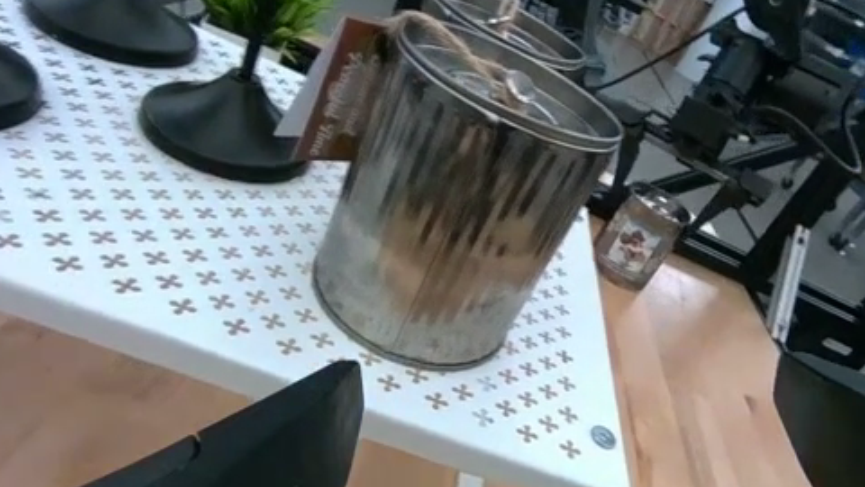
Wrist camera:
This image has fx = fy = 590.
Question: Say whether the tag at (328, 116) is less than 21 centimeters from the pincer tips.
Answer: yes

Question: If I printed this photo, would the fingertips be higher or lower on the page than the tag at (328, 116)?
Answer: lower

